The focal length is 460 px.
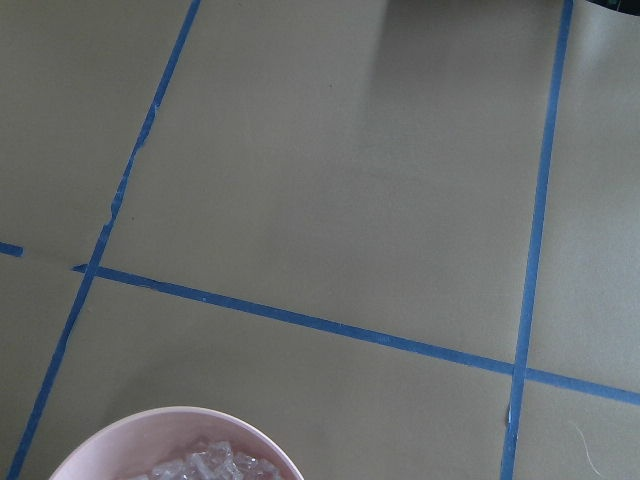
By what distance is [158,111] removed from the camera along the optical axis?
480 mm

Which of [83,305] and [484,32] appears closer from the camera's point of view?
[83,305]

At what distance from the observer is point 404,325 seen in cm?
41.6

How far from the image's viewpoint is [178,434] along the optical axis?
35.0cm

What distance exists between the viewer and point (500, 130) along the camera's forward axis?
1.525 feet

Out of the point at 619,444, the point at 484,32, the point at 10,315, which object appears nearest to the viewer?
the point at 619,444

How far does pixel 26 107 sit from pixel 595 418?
2.046 feet

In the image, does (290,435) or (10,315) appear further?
(10,315)

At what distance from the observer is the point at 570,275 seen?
1.391 feet

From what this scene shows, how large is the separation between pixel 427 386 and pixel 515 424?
0.079 meters

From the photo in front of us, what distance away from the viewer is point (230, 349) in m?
0.414

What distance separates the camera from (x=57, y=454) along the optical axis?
0.394 metres

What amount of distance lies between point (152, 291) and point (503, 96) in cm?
39.8

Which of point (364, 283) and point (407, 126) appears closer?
point (364, 283)

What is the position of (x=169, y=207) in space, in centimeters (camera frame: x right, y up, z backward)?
(-14.8, 3.0, -45.2)

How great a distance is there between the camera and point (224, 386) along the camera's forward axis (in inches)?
15.98

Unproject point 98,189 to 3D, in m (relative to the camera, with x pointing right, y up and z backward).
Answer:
(-0.221, 0.049, -0.459)

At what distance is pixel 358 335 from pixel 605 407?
21.8 centimetres

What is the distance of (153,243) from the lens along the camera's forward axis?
44.3 centimetres

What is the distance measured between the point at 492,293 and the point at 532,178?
0.403 feet

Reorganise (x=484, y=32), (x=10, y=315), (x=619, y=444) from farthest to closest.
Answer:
(x=484, y=32), (x=10, y=315), (x=619, y=444)

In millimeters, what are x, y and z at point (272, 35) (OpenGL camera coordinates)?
(-53, 220, -502)

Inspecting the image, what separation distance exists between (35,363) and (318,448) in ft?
0.867
